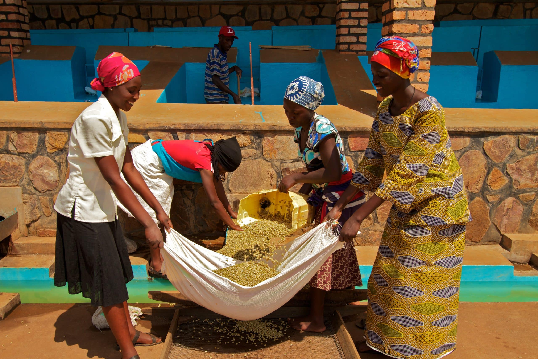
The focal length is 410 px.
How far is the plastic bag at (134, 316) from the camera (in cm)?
249.0
